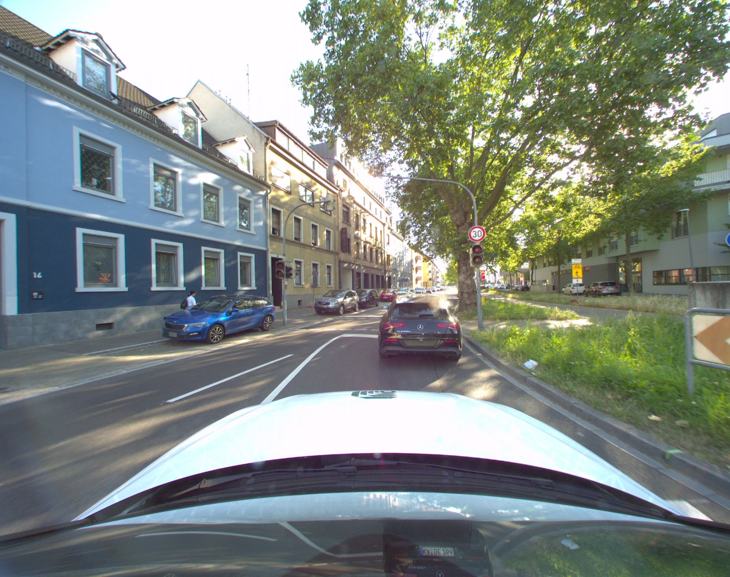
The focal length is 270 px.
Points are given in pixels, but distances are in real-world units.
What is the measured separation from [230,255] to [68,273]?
6597mm

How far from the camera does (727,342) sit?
284cm

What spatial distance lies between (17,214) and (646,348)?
15170 mm

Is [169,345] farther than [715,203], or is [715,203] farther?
[715,203]

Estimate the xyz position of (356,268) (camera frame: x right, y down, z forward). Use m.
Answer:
(-1.58, -2.18, 31.93)

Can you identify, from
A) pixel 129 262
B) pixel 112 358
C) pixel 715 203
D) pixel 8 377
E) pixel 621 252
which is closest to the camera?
pixel 8 377

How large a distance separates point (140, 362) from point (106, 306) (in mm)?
5080

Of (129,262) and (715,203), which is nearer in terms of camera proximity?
(129,262)

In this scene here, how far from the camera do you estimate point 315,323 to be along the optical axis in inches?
547

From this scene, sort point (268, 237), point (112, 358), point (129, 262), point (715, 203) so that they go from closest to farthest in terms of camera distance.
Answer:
point (112, 358) → point (129, 262) → point (268, 237) → point (715, 203)

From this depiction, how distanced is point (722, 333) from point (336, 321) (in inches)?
500

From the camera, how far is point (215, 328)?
9.11 m

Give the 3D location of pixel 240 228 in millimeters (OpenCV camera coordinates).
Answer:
(-7528, -3341, 15796)

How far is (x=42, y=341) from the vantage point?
8.20 metres

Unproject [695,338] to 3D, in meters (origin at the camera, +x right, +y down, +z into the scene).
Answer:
(3.70, 0.58, 3.11)

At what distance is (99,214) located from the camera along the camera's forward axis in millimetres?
9658

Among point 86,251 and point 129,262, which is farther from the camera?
point 129,262

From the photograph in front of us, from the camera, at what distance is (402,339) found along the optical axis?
5285 millimetres

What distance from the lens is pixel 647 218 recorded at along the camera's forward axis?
21737 millimetres

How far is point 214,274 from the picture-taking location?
14.7m

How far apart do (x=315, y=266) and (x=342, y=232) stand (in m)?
6.09

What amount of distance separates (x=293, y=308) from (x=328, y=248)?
328 inches

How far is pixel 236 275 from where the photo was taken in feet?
50.3
